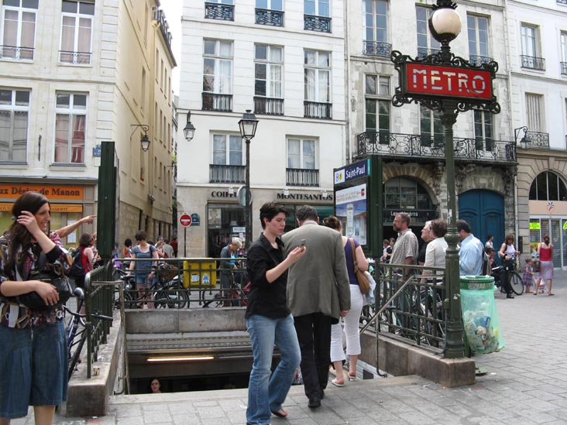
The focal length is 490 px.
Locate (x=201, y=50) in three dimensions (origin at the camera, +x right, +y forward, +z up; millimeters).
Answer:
(-3550, 21297, 7032)

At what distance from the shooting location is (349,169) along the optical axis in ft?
26.2

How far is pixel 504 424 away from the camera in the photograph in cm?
415

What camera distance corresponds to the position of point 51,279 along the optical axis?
127 inches

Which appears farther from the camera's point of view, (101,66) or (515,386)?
(101,66)

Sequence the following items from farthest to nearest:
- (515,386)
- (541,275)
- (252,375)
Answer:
(541,275) → (515,386) → (252,375)

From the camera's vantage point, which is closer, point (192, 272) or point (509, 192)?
point (192, 272)

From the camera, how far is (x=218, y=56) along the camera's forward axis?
70.7 ft

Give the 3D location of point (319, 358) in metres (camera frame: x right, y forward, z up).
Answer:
(0.35, 4.78, -1.42)

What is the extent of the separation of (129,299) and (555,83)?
994 inches

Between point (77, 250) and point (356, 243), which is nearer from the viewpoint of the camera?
point (356, 243)

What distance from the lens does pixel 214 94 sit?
70.2ft

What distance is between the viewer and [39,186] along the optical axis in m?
17.8

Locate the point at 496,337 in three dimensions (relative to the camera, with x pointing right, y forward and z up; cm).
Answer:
(240, 552, -141)

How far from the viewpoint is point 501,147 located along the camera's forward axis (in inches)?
957

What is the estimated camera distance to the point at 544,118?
25719 millimetres

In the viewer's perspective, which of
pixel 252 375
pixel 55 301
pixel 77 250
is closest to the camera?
pixel 55 301

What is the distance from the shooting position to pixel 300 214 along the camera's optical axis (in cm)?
504

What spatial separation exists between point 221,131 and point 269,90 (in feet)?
9.77

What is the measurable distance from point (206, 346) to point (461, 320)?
5680 mm

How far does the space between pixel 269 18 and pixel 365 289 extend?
19.1 meters

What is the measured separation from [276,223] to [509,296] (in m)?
12.3

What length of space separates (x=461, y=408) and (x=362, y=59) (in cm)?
2059
